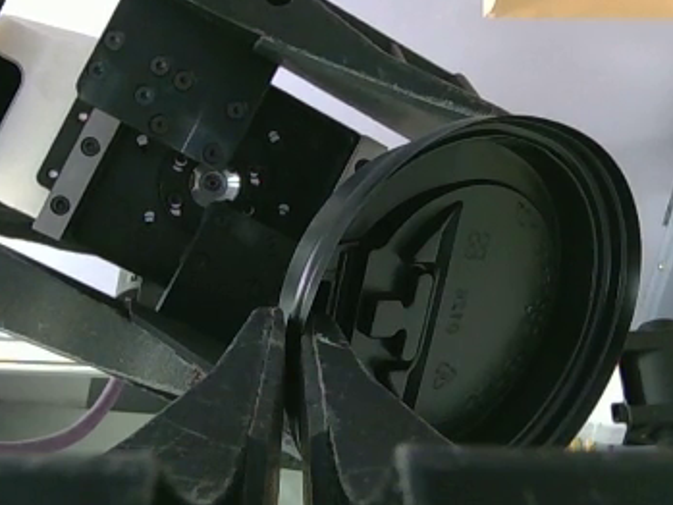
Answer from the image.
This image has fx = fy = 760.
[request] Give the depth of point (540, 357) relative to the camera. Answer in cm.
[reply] 19.0
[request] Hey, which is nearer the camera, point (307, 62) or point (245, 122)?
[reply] point (307, 62)
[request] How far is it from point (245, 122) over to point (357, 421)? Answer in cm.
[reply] 15.4
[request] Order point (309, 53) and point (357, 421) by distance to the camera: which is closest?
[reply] point (357, 421)
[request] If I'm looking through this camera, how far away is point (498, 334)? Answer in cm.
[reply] 18.3
